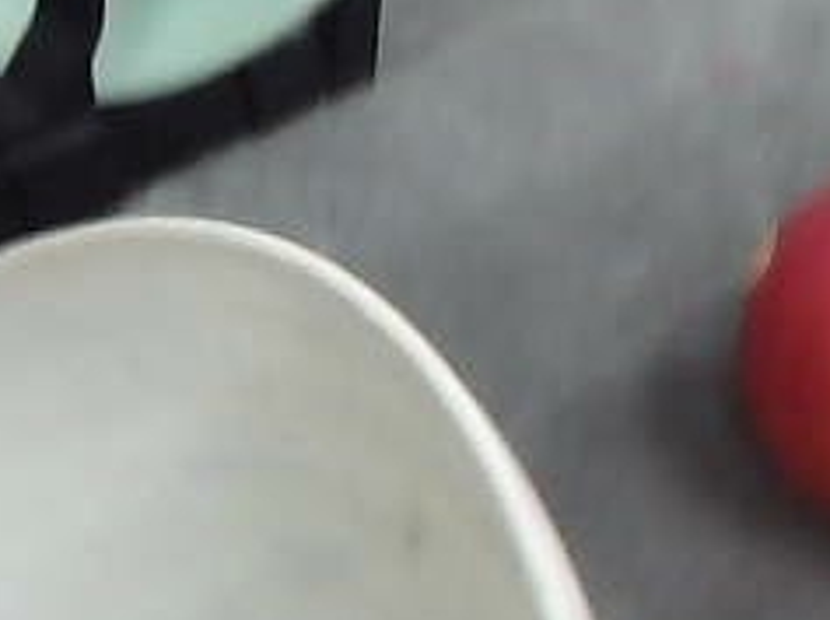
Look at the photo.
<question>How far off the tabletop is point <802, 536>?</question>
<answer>Its height is 0.0 cm.</answer>
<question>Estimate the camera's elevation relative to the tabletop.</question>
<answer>The camera is at 24.3 cm.</answer>
